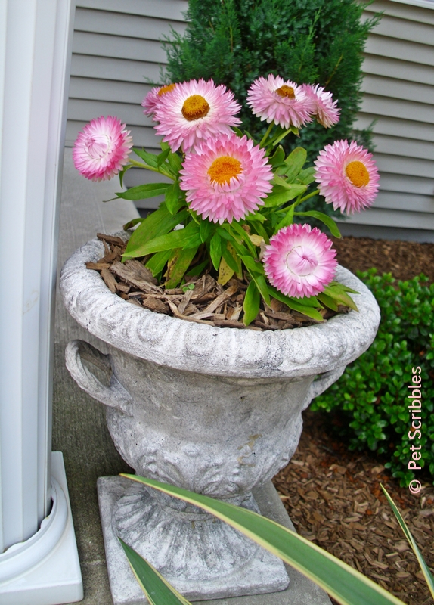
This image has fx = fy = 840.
Query: Taking depth into account, what's the distance between the green leaf at (172, 240) and the urn handle at (91, 380)?
Options: 0.184 meters | 0.351 meters
Result: 0.184 meters
Query: how far away is the flower cluster from the camera in this shot
Options: 3.409 meters | 1.672 meters | 0.820 meters
Result: 0.820 meters
Query: Let me check the distance from the concrete urn at (203, 421) to the flower cluster at (241, 178).
Options: 0.269 meters | 0.191 meters
Result: 0.269 meters
Query: distance from camera to the concrete urn?
Options: 0.477 meters | 0.914 meters
Result: 0.914 meters
Query: Distance of the urn handle at (91, 380) from the lens?
Options: 1.608 meters | 0.942 meters
Result: 0.942 meters
Query: Looking at this photo, what's the depth of the spot at pixel (188, 413)?
Options: 0.316 meters | 1.545 meters | 0.910 meters | 0.537 meters
Result: 0.910 meters
